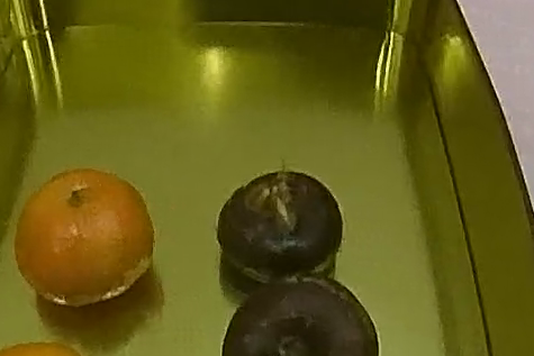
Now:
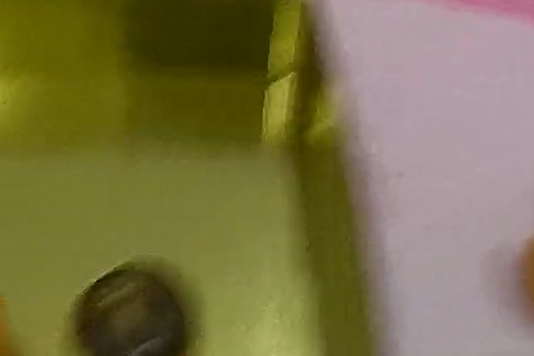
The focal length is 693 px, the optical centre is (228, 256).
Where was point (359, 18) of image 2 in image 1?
out of view
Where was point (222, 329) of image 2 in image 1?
[353, 238]
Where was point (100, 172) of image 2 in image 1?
[232, 105]
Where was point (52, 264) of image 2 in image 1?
[191, 182]
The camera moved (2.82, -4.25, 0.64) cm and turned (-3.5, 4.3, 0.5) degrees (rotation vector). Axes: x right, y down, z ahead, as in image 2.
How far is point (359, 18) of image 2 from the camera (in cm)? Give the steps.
In image 1: out of view, so can't triangulate
Estimated depth ≈ 30.8 cm
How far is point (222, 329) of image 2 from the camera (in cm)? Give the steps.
In image 1: (353, 238)
Lens distortion: small
Corrected for the turn = (353, 238) rotated by (3.5, -4.3, -0.5) degrees = (300, 195)
Shift in y = 195 - 329 = -134 px
Pixels from centre = 195 - 256 = -61 px
Depth = (focal length × move down - pixels from centre × move ahead) / shift = (693 × (-4.25) - (-61) × 0.64) / (-134) = (-2945.25 - (-39.04)) / (-134) = -2906.21 / (-134) = 21.7 cm
